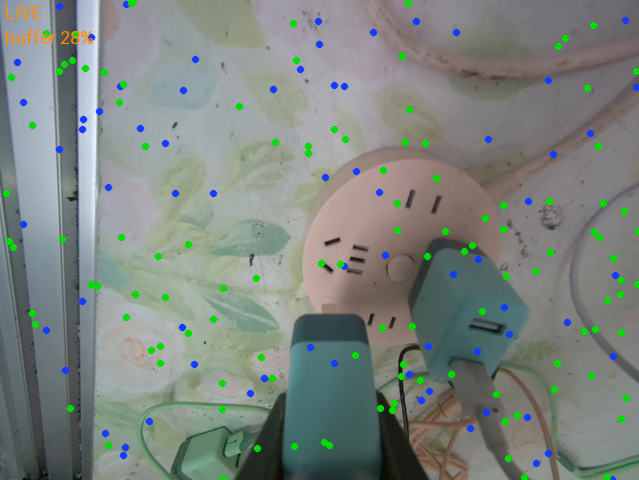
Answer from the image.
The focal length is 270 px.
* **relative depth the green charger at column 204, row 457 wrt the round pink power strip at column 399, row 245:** 83 mm
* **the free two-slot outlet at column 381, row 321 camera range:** 149 mm
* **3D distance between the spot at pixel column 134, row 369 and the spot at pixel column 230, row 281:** 111 mm
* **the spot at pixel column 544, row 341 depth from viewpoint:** 193 mm
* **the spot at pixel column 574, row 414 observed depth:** 228 mm
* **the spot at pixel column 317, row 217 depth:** 125 mm
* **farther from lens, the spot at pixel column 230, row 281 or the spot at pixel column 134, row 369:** the spot at pixel column 134, row 369
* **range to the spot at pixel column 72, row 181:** 152 mm
